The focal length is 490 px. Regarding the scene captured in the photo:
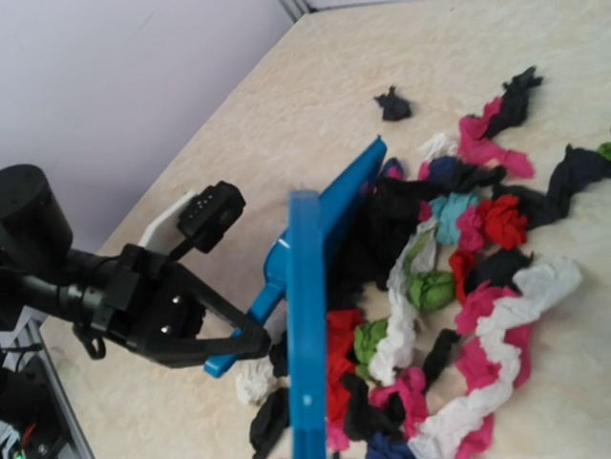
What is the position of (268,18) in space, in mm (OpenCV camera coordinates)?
(-61, -401, 882)

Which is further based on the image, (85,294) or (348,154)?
(348,154)

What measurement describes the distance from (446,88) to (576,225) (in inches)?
9.09

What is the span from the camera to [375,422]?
297mm

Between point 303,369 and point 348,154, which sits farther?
point 348,154

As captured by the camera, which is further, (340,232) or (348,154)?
(348,154)

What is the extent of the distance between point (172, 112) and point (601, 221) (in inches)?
27.31

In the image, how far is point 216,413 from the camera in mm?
404

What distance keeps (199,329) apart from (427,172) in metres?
0.232

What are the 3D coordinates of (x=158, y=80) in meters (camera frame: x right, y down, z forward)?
(-0.239, -0.250, 0.784)

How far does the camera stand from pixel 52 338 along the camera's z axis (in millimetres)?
658

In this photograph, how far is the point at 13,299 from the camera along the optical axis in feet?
1.135

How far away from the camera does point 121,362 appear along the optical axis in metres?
0.525

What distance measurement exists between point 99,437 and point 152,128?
514 mm

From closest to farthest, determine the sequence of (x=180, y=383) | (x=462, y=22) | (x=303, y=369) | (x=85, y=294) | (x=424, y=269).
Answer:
(x=303, y=369), (x=85, y=294), (x=424, y=269), (x=180, y=383), (x=462, y=22)

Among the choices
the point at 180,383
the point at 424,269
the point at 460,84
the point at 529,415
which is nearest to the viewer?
the point at 529,415

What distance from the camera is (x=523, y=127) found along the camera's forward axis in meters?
0.402

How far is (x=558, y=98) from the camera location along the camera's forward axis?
0.397m

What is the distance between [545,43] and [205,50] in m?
0.574

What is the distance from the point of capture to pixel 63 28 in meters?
0.662

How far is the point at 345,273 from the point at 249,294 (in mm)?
119

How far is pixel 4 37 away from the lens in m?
0.612

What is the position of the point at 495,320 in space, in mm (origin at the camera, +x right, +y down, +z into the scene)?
(120, 56, 287)
